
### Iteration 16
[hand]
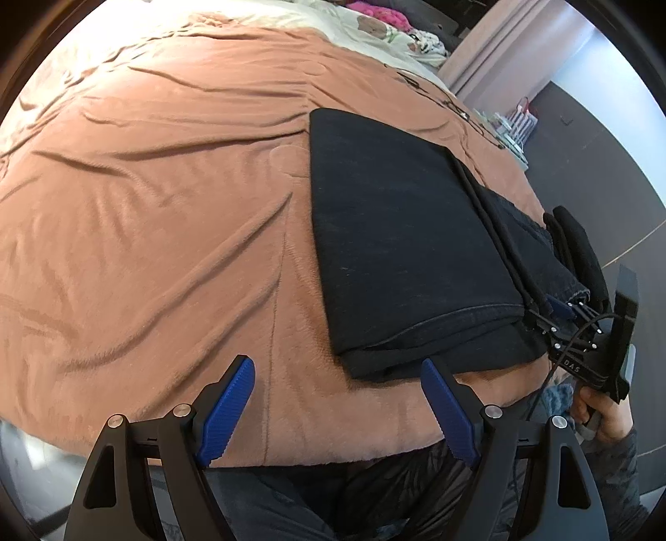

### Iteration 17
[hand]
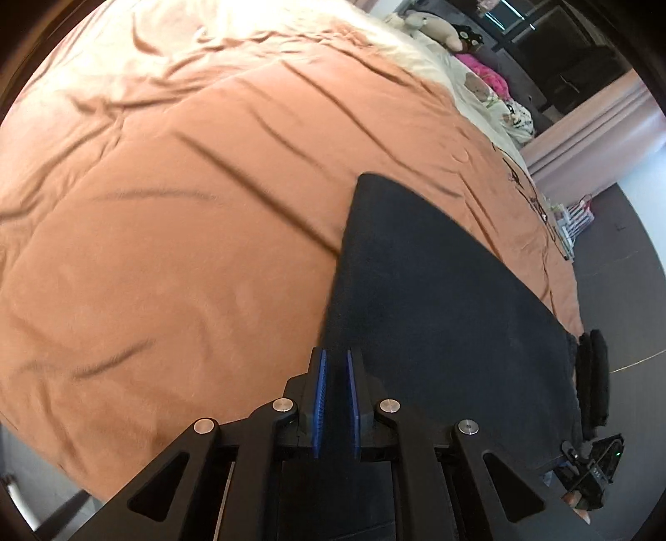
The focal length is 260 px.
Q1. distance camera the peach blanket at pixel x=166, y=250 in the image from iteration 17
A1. 130 millimetres

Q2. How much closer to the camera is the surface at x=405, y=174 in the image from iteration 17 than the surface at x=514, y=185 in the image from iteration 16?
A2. 244 millimetres

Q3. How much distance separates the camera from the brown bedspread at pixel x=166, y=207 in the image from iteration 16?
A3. 147 millimetres

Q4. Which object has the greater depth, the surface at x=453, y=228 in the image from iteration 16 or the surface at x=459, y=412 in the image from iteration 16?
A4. the surface at x=453, y=228 in the image from iteration 16

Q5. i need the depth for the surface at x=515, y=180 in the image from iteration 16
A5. 550 millimetres

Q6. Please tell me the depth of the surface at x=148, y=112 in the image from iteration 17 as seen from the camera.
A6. 151 millimetres

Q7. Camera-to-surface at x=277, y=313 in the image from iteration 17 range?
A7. 151 millimetres

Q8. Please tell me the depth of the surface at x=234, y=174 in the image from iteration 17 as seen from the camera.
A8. 174 millimetres

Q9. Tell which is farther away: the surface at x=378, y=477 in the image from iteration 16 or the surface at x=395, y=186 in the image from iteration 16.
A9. the surface at x=378, y=477 in the image from iteration 16

